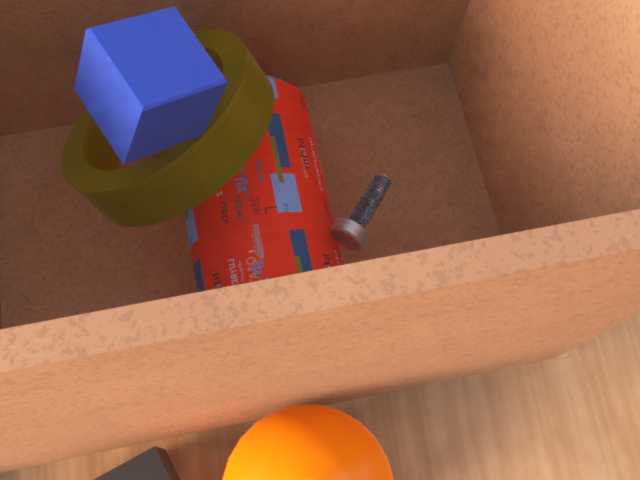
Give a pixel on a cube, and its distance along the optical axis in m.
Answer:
(148, 83), 0.245 m

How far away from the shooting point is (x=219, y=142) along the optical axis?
29.3 cm

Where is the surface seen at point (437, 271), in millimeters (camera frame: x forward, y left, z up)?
(179, -29, -8)

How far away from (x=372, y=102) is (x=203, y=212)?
147 mm

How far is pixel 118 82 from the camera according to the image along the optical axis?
0.801 feet

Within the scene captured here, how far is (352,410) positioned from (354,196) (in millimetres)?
121

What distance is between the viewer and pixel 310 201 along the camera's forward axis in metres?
0.349

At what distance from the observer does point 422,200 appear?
42.1 centimetres

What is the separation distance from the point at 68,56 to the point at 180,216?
103 millimetres

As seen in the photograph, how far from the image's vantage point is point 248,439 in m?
0.324

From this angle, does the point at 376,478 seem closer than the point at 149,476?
Yes

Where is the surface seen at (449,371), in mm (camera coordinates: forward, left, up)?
(352, -63, -64)

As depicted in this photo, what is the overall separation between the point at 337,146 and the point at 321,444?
0.187 m

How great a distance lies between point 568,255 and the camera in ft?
0.596

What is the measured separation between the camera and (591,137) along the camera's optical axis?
289 millimetres

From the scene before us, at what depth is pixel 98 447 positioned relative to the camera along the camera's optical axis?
351 mm

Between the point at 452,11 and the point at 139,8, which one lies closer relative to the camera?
the point at 139,8

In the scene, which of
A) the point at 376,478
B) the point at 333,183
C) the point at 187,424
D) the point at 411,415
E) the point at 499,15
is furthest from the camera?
the point at 333,183
